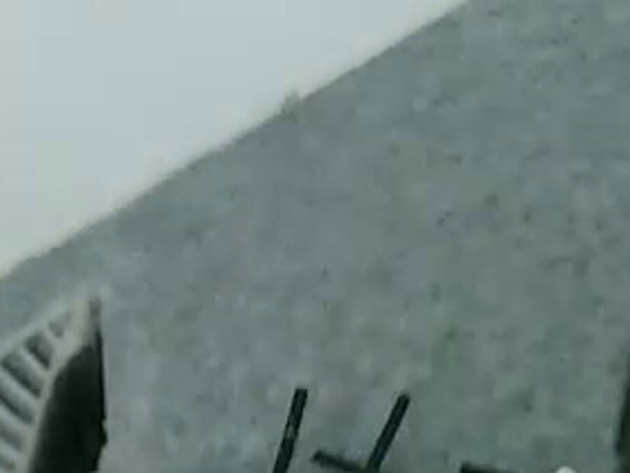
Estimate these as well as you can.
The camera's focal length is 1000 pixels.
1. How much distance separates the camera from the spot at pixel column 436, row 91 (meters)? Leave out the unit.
0.584
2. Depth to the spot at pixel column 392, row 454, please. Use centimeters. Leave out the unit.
40.7
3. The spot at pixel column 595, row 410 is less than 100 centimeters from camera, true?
yes
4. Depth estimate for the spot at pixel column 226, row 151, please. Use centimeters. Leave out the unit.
56.2
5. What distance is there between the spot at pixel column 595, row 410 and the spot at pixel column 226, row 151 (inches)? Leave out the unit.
9.7
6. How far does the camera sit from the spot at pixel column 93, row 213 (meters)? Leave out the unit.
0.531
